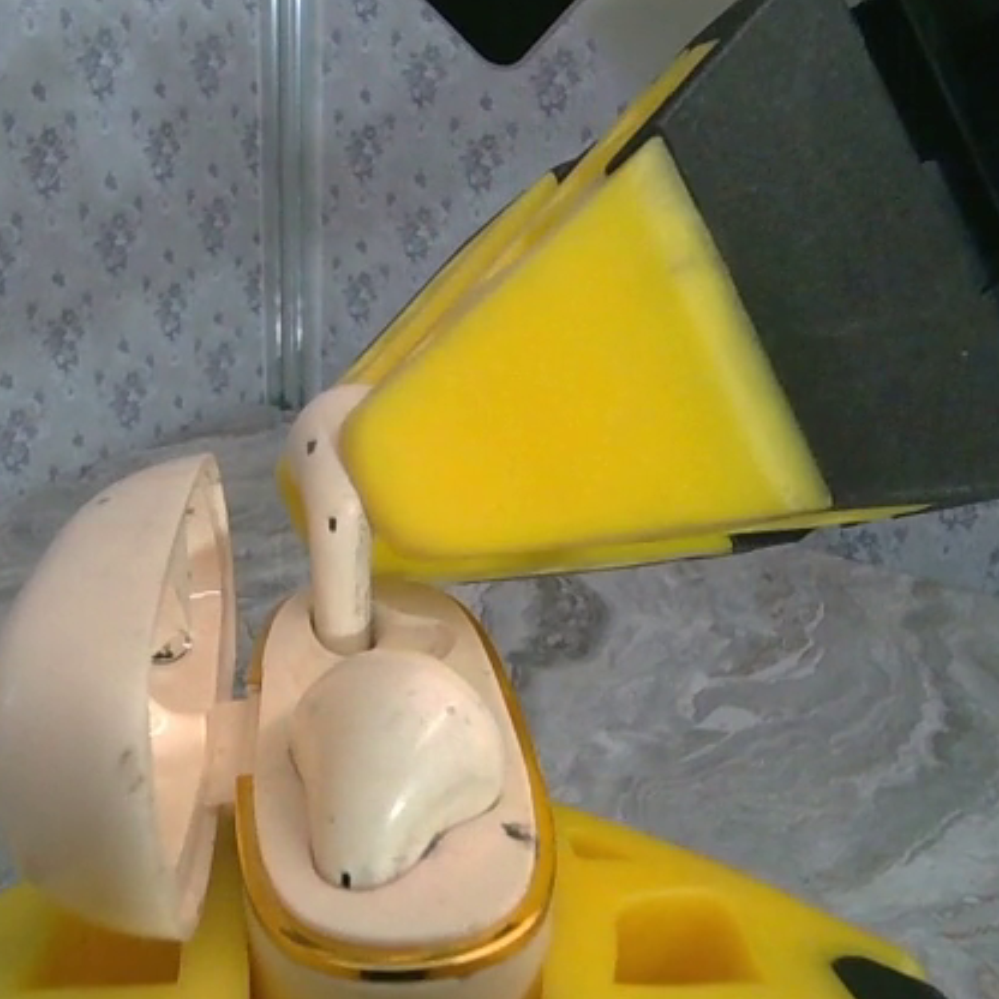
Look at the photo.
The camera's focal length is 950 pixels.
Check this for me: is the seated earbud wider than 1.1 inches?
(a) No
(b) Yes
Answer:
a
Express, in the camera's frame, the shift needed to bring the open case located at (404, 901) to the location of the seated earbud located at (387, 781): left/right, up/down, forward/back. Use inches.
Answer:
left: 0.0 inches, up: 0.3 inches, forward: 0.1 inches
